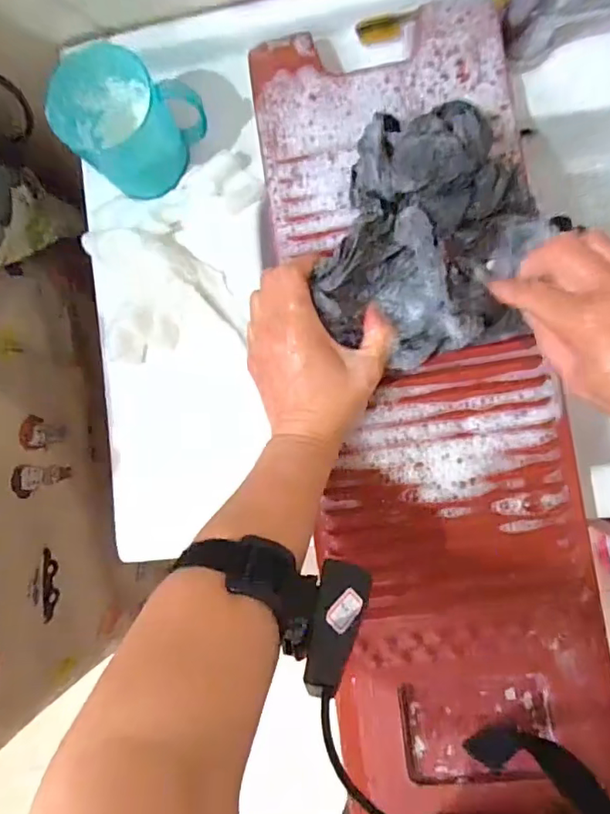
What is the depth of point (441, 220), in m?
0.360
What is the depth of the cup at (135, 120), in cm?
43.7
